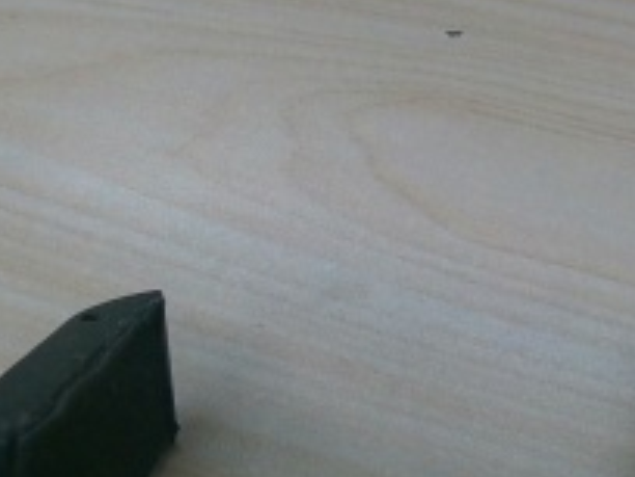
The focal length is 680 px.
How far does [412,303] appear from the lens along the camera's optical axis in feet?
0.360

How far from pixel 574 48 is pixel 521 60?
0.012 m

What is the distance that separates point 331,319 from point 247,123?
0.045 m

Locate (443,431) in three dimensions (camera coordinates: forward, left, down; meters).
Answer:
(0.098, -0.019, 0.029)

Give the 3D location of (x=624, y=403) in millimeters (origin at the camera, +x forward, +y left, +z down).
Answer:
(97, -47, 25)

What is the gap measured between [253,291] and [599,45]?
0.088 meters

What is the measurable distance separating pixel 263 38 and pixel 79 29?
3.9 centimetres

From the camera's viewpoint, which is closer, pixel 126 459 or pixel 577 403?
pixel 126 459

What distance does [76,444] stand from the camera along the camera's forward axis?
67mm

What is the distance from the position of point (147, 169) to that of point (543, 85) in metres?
0.078

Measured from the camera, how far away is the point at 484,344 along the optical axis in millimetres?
105

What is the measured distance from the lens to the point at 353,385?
0.338 ft

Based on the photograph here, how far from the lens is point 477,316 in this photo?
107 mm

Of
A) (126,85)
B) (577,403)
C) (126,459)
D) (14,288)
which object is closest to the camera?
(126,459)

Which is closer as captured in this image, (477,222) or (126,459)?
(126,459)

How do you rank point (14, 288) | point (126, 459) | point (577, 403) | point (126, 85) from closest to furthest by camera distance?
point (126, 459), point (577, 403), point (14, 288), point (126, 85)

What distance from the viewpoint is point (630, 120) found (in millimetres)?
126

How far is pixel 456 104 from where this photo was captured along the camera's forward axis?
132 mm

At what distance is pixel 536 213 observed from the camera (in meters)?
0.117

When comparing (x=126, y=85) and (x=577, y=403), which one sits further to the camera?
(x=126, y=85)

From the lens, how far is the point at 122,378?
2.99 inches

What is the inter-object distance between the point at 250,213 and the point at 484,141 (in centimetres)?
4.5

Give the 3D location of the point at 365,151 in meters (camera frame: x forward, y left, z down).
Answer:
(0.128, -0.009, -0.016)
